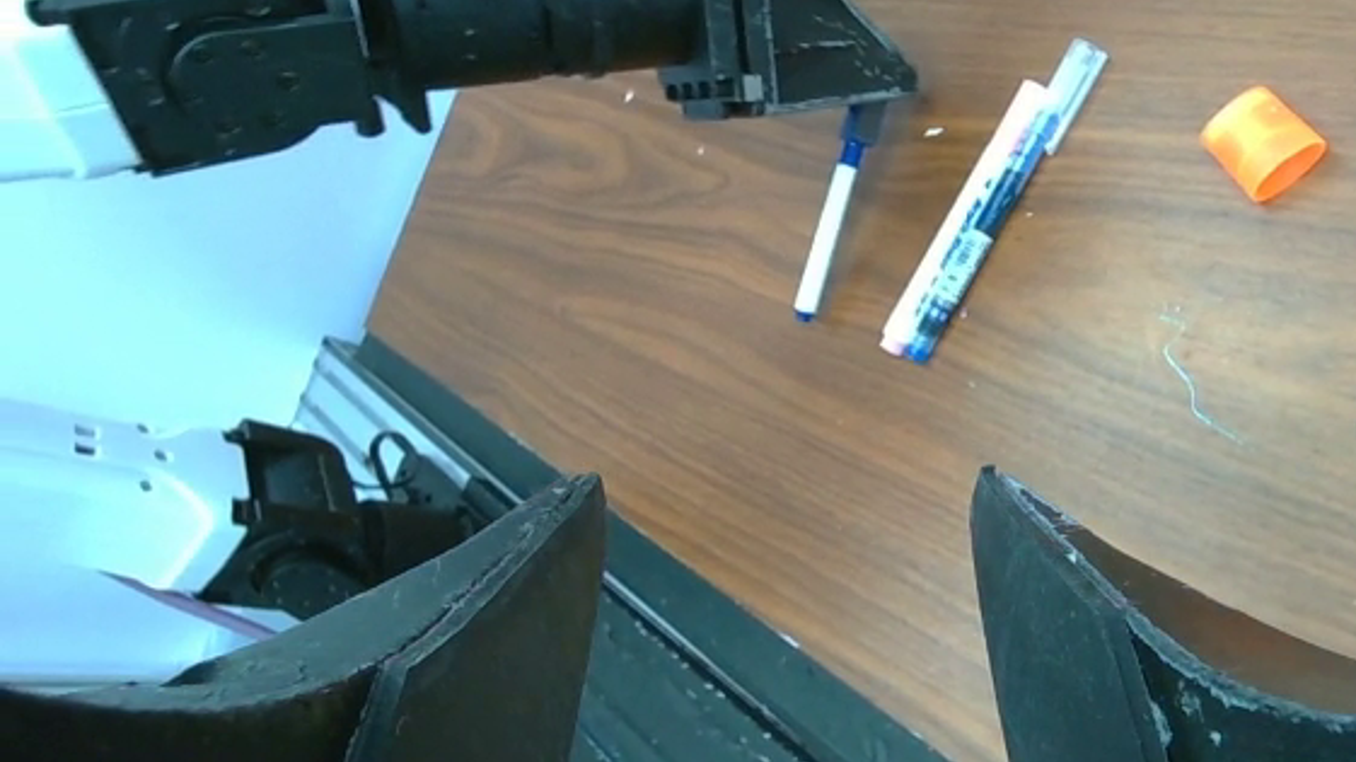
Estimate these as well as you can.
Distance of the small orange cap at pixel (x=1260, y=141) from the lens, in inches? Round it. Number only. 12
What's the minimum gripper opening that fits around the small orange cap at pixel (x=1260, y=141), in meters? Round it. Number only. 0.03
